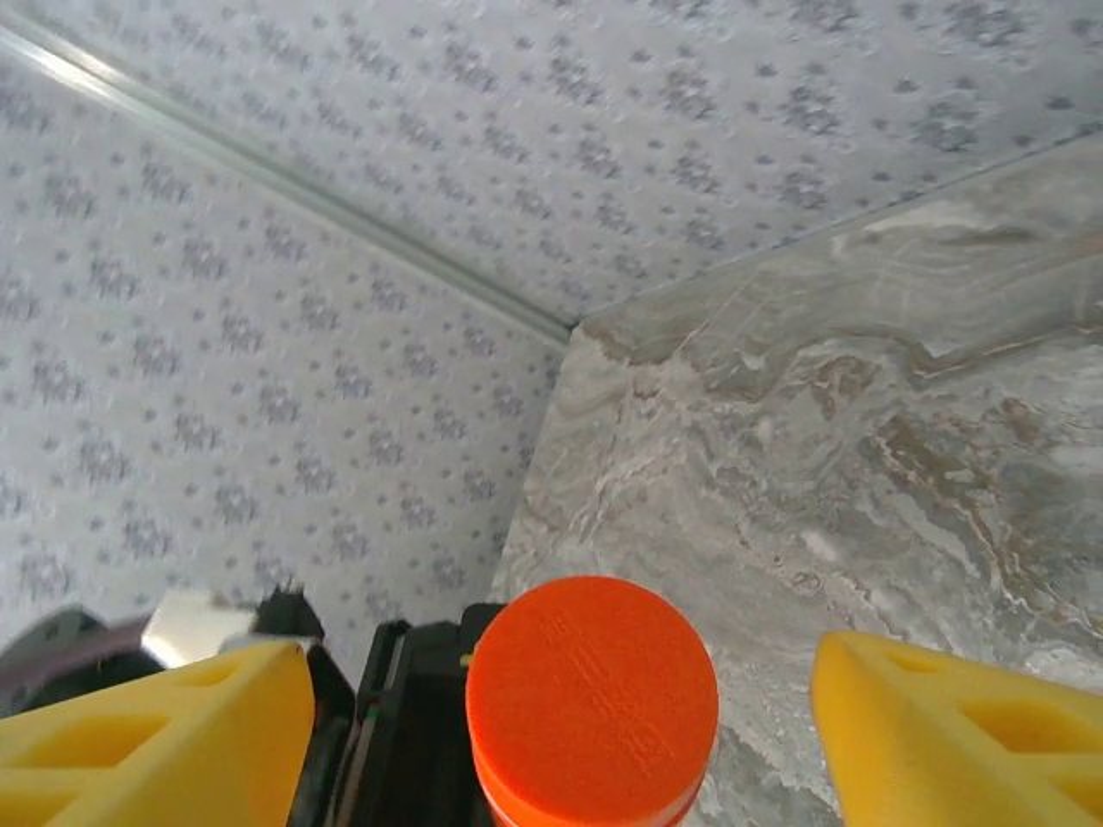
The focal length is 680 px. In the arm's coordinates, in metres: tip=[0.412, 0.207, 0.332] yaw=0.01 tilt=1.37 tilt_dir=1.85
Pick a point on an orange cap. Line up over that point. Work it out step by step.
Orange cap: pixel (592, 690)
Spot straight below the gripper: right of the image
Offset right in the image ~ 0.013 m, ignoring height (the point only appears left of the landing spot because of the viewpoint)
Offset up in the image ~ -0.008 m
Image right, in the arm's axes = (cos(yaw), sin(yaw)) = (cos(0.01), sin(0.01)) = (1.000, 0.010)
Image up, in the arm's axes = (-sin(yaw), cos(yaw)) = (-0.010, 1.000)
Move = offset right * image right + offset up * image up = 0.013 * (1.000, 0.010) + (-0.008) * (-0.010, 1.000) = (0.013, -0.008) m
New position = tip + move = (0.412, 0.207) + (0.013, -0.008) = (0.425, 0.199) m
Length of the move = sqrt(0.013**2 + (-0.008)**2) = 0.015 m
Lined up already (within 0.02 m)? 0.015 < 0.02, so yes
